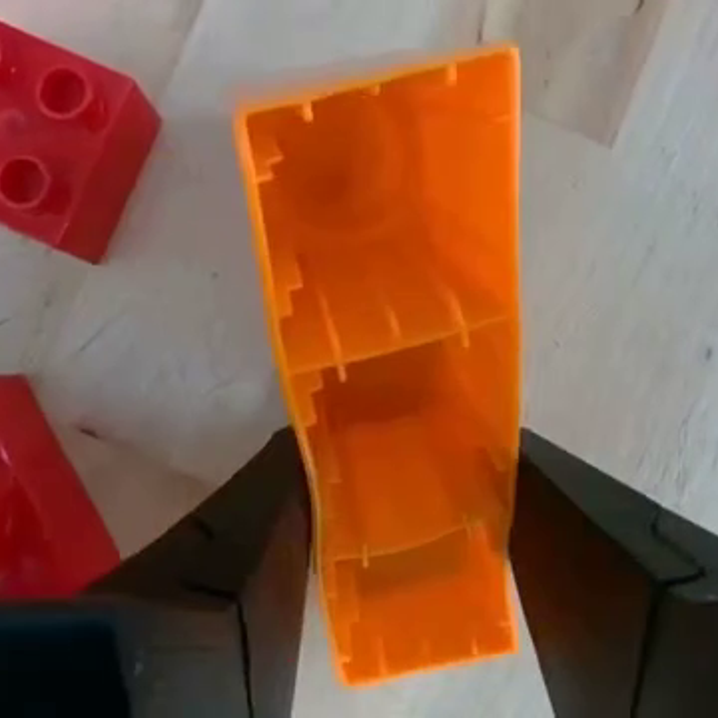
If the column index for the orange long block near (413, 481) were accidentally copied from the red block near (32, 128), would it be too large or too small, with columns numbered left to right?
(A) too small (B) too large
A
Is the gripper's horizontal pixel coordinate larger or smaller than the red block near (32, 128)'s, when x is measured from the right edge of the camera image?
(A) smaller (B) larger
A
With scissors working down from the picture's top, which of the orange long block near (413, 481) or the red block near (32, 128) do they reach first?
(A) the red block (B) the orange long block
A
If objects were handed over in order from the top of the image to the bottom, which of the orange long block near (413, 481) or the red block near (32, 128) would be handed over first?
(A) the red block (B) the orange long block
A
